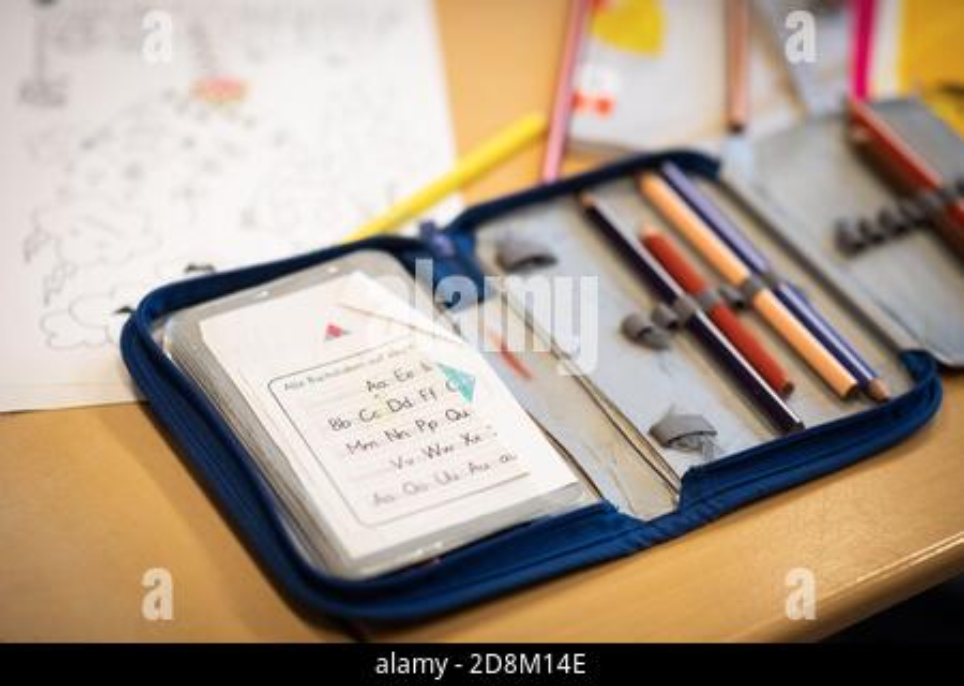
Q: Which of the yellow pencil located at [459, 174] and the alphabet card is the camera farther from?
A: The yellow pencil.
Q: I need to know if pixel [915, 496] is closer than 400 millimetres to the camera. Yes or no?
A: No.
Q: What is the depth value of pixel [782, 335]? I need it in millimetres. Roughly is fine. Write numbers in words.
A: Seven hundred sixty-two millimetres.
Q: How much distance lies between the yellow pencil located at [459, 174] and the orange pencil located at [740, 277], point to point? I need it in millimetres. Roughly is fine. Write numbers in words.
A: One hundred fifty-five millimetres.
